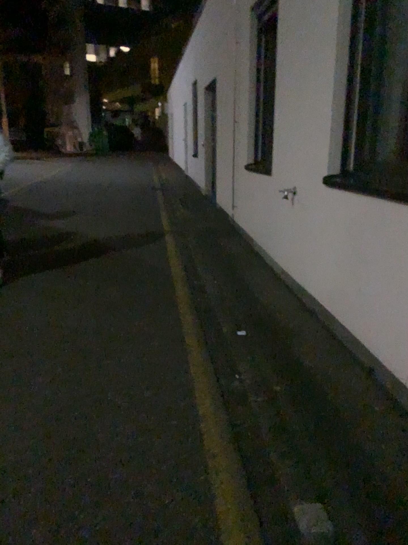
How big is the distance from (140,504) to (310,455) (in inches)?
29.8

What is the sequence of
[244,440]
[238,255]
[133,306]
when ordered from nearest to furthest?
1. [244,440]
2. [133,306]
3. [238,255]

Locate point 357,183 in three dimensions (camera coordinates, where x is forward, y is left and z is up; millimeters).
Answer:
(2637, -906, 490)

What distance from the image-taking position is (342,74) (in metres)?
2.92

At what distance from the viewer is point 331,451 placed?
1.98 m

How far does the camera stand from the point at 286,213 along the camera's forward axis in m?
3.88

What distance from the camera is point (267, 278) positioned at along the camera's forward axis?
165 inches

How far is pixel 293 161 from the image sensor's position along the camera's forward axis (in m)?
3.61

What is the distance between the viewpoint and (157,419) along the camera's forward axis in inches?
88.4

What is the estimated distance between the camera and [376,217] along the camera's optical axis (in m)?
2.46

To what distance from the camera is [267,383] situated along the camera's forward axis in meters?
2.53

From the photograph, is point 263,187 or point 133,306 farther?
point 263,187

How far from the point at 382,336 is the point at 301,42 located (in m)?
2.25

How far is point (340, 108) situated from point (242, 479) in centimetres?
233

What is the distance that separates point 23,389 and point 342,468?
169 centimetres

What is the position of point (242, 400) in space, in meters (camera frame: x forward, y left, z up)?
(2.42, -0.21, -0.72)

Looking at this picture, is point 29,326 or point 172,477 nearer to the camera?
point 172,477

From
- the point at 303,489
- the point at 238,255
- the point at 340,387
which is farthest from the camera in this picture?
the point at 238,255

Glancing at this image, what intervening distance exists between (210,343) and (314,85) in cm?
201

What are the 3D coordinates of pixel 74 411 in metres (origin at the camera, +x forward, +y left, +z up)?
(2.29, 0.66, -0.74)

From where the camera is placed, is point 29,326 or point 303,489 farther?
point 29,326

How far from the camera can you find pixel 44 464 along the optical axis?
6.32 feet

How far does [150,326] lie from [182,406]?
3.41 feet
